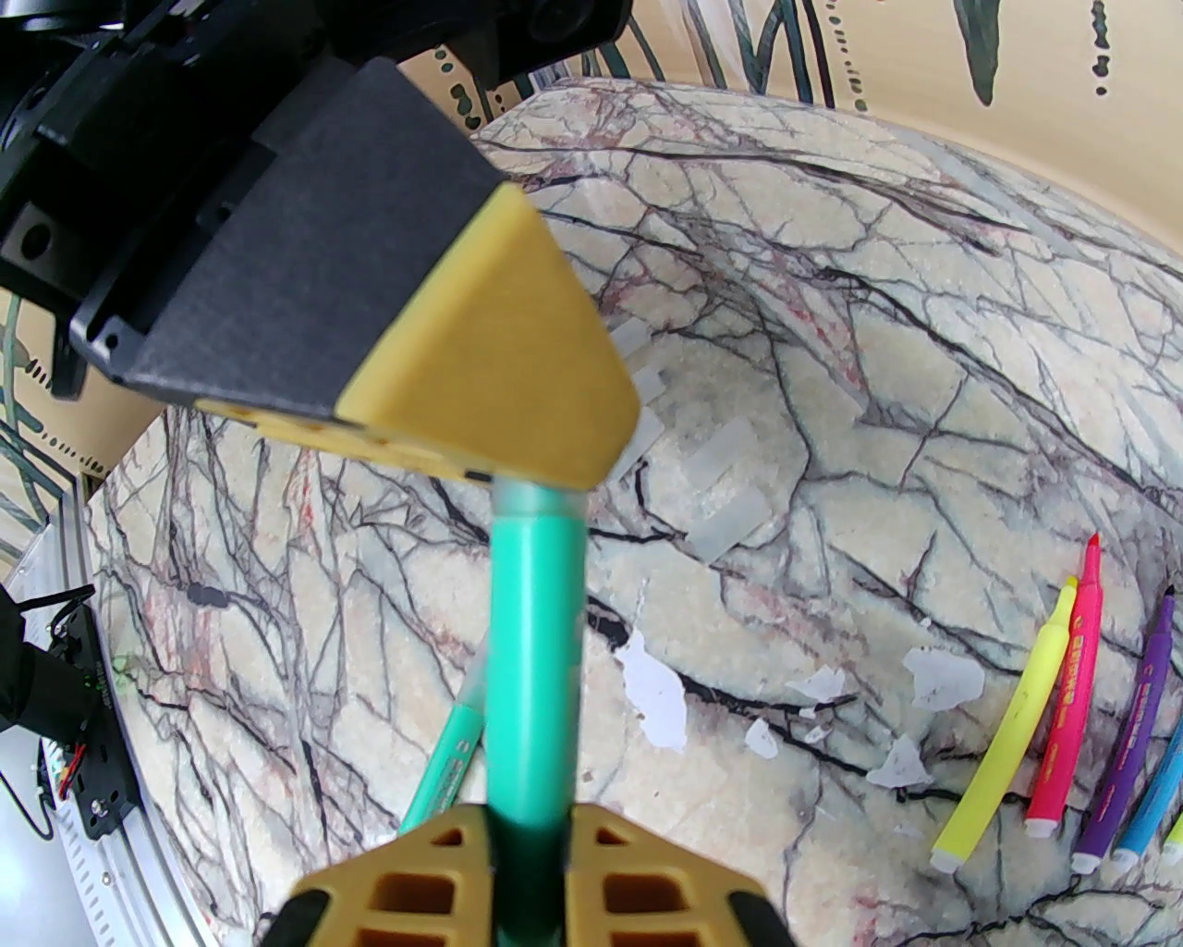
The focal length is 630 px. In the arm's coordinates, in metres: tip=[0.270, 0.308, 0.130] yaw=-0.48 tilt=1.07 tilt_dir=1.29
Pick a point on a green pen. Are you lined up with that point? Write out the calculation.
Green pen: at (534, 629)
Where the gripper would land, going straight down: (546, 787)
Gap right in the image ≈ 0.005 m
Gap up in the image ≈ 0.020 m
Image right, in the arm's axes = (cos(yaw), sin(yaw)) = (cos(-0.48), sin(-0.48)) = (0.887, -0.462)
Image up, in the arm's axes = (-sin(yaw), cos(yaw)) = (0.462, 0.887)
Move = gap right · image right + gap up · image up = 0.005 · (0.887, -0.462) + 0.020 · (0.462, 0.887) = (0.014, 0.015) m
New position = tip + move = (0.270, 0.308) + (0.014, 0.015) = (0.284, 0.323) m
Distance to move = √(0.014² + 0.015²) = 0.021 m
Lined up (within 0.02 m)? 0.021 ≥ 0.02, so no
